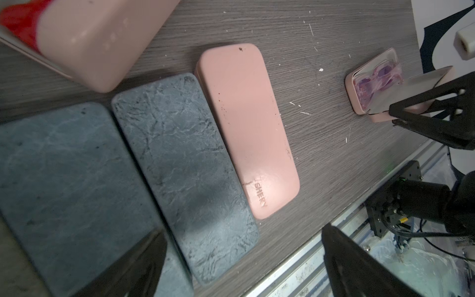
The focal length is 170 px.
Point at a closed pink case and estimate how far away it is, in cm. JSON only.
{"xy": [247, 129], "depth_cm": 15.7}
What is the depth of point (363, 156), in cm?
29.7
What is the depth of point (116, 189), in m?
0.11
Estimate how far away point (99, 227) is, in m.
0.10
